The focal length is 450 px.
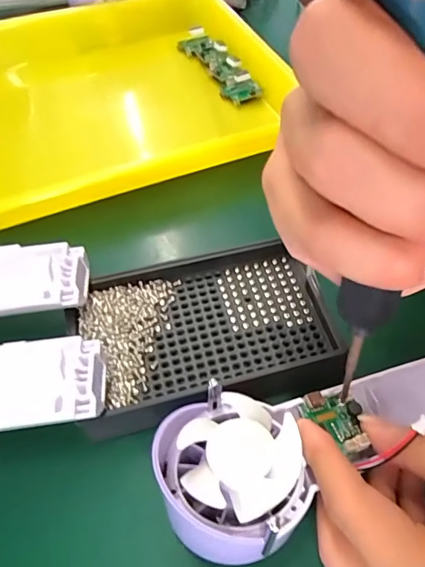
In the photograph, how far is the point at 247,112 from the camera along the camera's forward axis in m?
0.412

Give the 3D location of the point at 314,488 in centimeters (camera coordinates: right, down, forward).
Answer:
(4.1, 8.5, 16.7)

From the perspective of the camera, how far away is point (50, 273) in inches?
10.49

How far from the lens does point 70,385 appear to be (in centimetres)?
21.6

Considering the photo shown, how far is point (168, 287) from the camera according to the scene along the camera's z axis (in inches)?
10.66

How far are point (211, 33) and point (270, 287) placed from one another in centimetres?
31.3

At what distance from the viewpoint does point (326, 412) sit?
0.637 feet

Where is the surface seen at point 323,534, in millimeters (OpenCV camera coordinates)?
(45, 102, 161)

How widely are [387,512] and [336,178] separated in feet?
0.348

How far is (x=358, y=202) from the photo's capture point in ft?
0.379

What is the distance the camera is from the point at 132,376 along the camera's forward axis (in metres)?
0.232

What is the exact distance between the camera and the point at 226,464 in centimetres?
16.1

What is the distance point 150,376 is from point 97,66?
1.209 feet

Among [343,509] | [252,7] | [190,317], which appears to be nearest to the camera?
[343,509]

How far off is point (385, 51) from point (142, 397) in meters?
0.178

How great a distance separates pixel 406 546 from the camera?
11.7 centimetres

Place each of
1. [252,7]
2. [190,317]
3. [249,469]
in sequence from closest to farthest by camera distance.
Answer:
1. [249,469]
2. [190,317]
3. [252,7]

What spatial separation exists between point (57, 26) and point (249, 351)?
1.260ft

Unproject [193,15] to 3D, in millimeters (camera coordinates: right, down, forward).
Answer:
(-12, -250, 500)

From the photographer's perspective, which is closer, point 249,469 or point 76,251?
point 249,469

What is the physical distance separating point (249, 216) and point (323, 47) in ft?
0.829

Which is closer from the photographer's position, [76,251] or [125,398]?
[125,398]

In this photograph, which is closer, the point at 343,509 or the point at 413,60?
the point at 413,60
